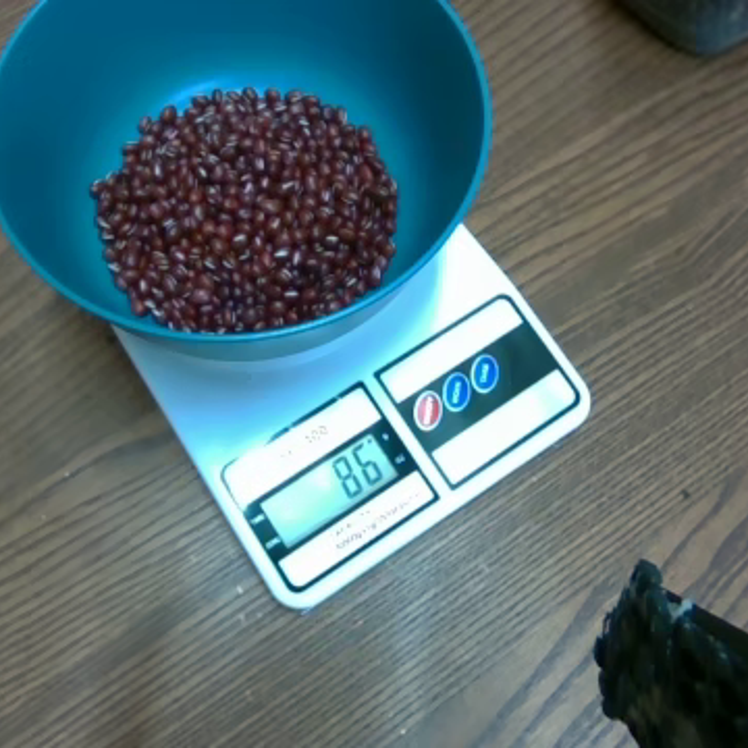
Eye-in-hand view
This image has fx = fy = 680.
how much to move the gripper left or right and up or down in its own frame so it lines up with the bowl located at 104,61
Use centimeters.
Left 7.7 centimeters, then up 6.7 centimeters
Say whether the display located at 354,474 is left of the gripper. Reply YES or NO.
NO
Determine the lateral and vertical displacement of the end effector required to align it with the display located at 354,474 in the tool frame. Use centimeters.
Right 2.2 centimeters, then down 7.9 centimeters
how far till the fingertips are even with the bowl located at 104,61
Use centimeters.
Around 22.1 centimeters
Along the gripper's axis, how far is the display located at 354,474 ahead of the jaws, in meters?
Around 0.151 meters
